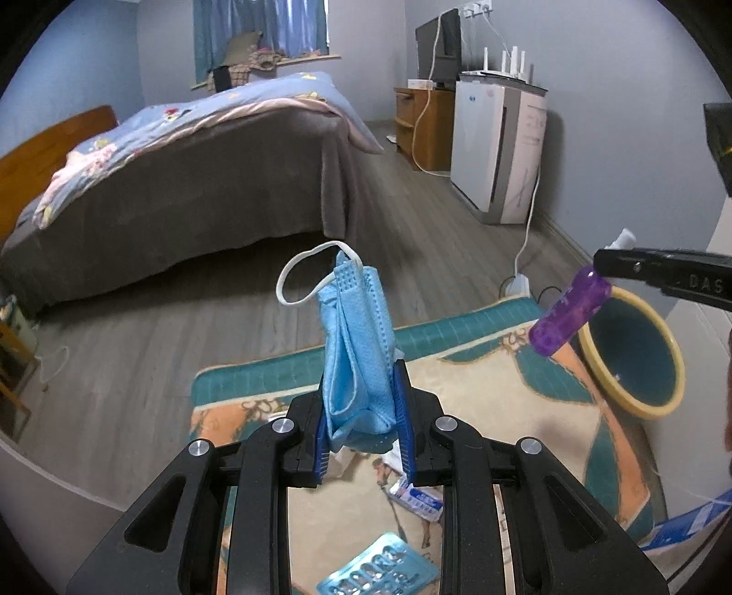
Q1. How far does the point at (226, 173) lie from the point of view of this shot?
a. 31.5 cm b. 59.7 cm
A1. b

Q2. Work out which of the point at (455, 126) and the rug at (494, 389) is closer to the camera.
a. the rug at (494, 389) b. the point at (455, 126)
A2. a

Q3. Need depth of the point at (387, 394) from the camera.
a. 42.3 cm b. 20.5 cm c. 4.8 cm d. 10.0 cm
A3. d

Q4. need distance the rug at (494, 389) to the point at (455, 126)
a. 55.6 cm b. 118.4 cm
A4. b

Q5. What's the straight distance from the point at (387, 394) over to the point at (438, 216)?
a. 211.6 cm b. 55.3 cm c. 108.2 cm
A5. c

Q6. Tell which is farther away: the point at (295, 268) or the point at (438, 216).
a. the point at (438, 216) b. the point at (295, 268)
A6. a

